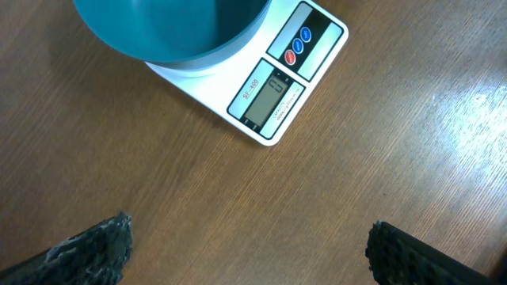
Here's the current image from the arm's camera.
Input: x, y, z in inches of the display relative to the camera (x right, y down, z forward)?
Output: (0.7, -2.1, 10.5)
